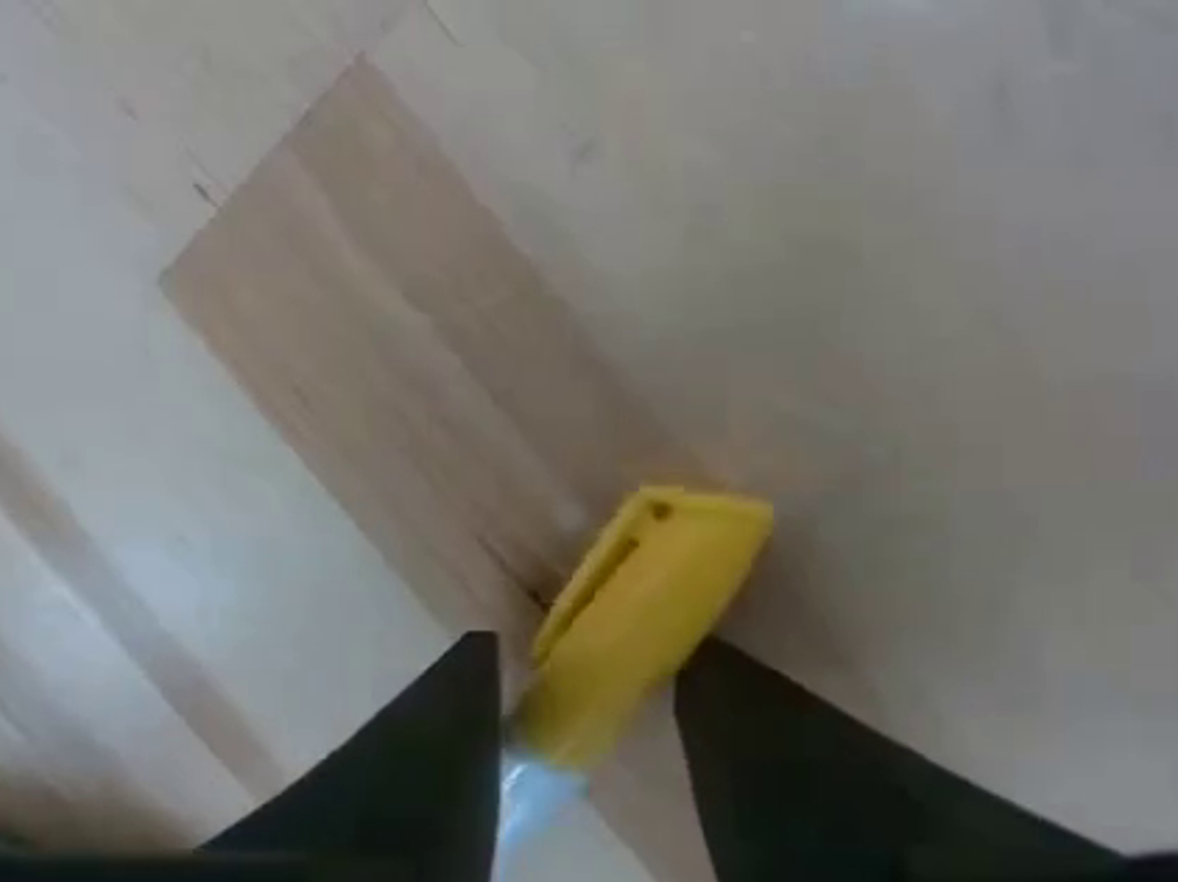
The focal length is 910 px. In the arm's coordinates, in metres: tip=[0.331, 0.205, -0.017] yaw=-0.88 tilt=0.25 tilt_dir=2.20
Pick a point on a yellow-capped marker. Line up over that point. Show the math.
Yellow-capped marker: at (643, 584)
Where the gripper would land: (595, 660)
Gap right in the image ~ 0.006 m
Gap up in the image ~ 0.017 m
Image right, in the arm's axes = (cos(yaw), sin(yaw)) = (cos(-0.88), sin(-0.88)) = (0.637, -0.771)
Image up, in the arm's axes = (-sin(yaw), cos(yaw)) = (0.771, 0.637)
Move = gap right * image right + gap up * image up = 0.006 * (0.637, -0.771) + 0.017 * (0.771, 0.637) = (0.017, 0.006) m
Goal = tip + move = (0.331, 0.205) + (0.017, 0.006) = (0.348, 0.211) m
Distance to move = sqrt(0.017**2 + 0.006**2) = 0.018 m
Lined up to begin with (within 0.02 m)? 0.018 < 0.02, so yes
